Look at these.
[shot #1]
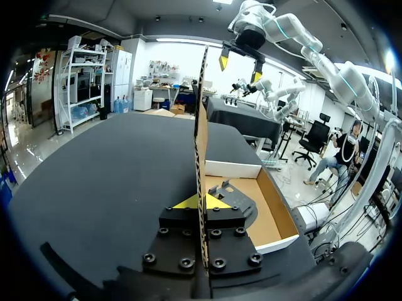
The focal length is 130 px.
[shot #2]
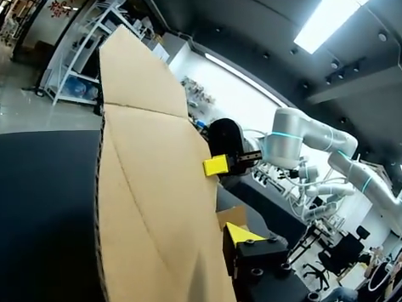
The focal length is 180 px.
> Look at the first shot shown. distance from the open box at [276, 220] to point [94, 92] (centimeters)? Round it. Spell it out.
Three hundred eighty-three centimetres.
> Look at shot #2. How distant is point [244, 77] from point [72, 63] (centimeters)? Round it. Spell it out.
Four hundred twenty-one centimetres.
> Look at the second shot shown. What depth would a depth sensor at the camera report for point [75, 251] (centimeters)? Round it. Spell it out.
Fifteen centimetres.
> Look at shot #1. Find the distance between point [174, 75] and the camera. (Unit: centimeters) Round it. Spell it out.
Four hundred twenty-six centimetres.
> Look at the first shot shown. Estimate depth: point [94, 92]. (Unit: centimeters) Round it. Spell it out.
Two hundred twenty-nine centimetres.
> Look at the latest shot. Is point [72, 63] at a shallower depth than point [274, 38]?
Yes.
